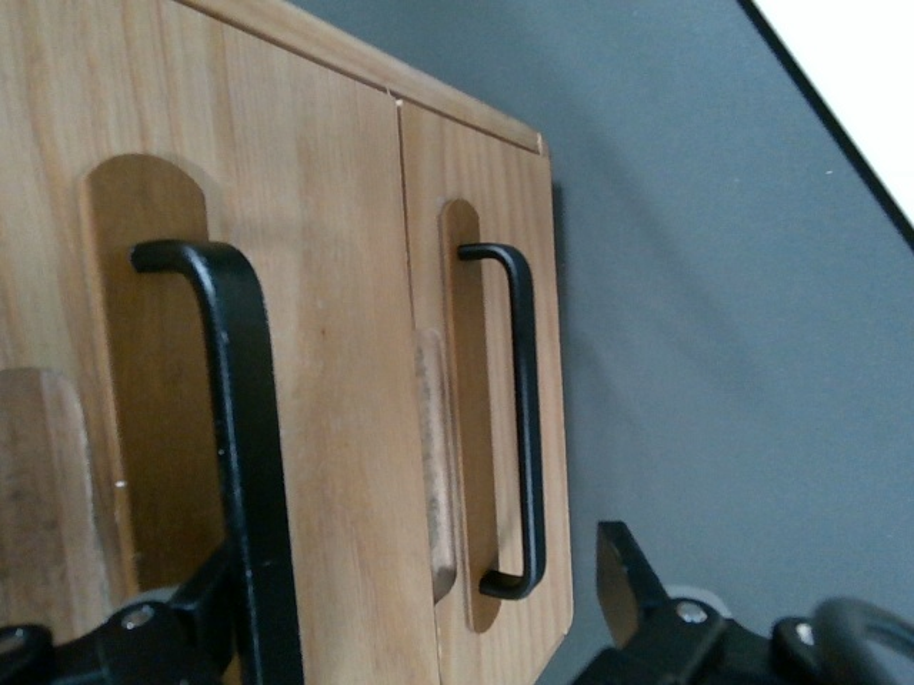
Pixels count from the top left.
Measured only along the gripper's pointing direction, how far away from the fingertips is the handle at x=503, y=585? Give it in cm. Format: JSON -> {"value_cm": 10.2}
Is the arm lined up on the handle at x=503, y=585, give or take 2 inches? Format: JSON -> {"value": false}
